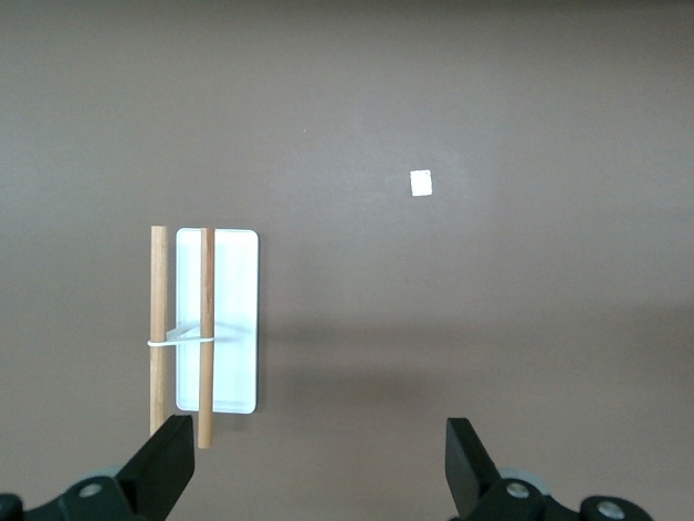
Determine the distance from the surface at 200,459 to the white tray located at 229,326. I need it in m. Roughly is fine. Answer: 0.19
